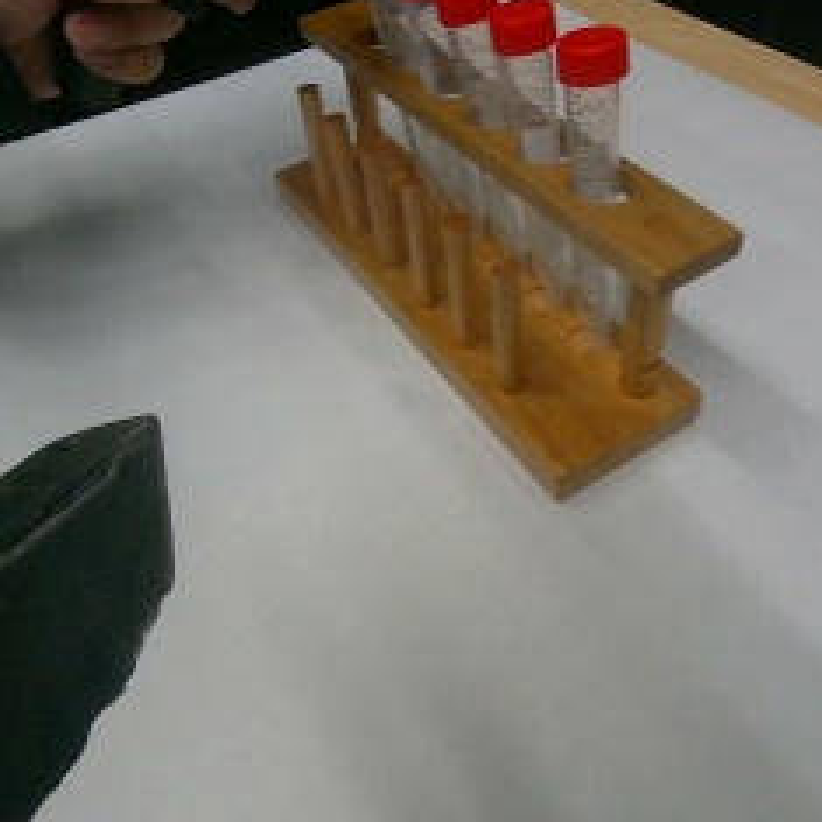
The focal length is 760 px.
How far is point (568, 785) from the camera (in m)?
0.207
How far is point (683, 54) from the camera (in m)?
0.541
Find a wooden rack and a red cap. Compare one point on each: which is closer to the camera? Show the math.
Wooden rack: at (578, 400), depth ≈ 28.1 cm
Red cap: at (592, 47), depth ≈ 21.3 cm
Depths: 21.3 < 28.1
Closer to the camera: red cap
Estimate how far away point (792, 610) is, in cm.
23.8
